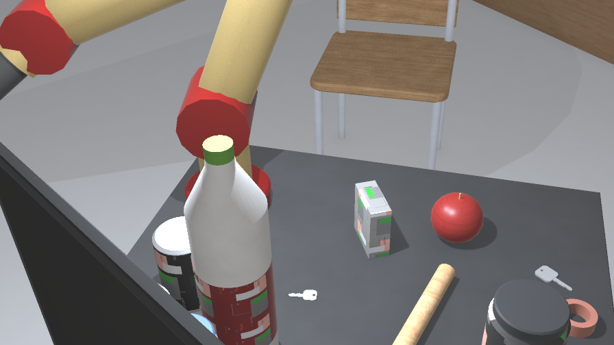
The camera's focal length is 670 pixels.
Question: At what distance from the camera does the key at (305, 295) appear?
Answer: About 90.6 cm.

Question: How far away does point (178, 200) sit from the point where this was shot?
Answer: About 108.7 cm.

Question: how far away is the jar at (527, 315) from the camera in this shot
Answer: About 71.0 cm.

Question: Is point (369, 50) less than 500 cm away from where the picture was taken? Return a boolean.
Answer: True

